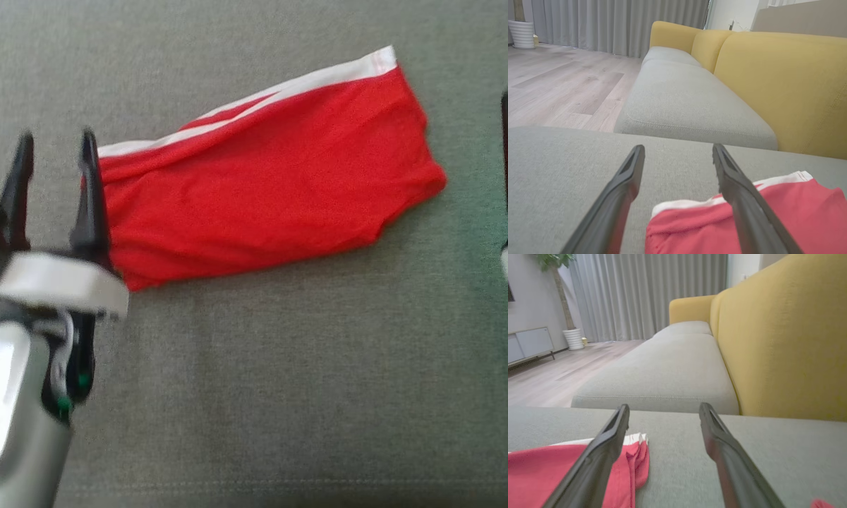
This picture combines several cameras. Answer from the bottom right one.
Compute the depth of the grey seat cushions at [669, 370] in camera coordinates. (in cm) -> 63.7 centimeters.
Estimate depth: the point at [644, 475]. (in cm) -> 19.9 centimeters.
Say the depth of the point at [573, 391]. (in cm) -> 142.6 centimeters.
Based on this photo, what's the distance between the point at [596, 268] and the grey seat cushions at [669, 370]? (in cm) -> 381.5 centimeters.
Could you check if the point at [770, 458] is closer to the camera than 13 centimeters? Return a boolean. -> False
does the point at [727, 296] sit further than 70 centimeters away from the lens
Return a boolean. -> True
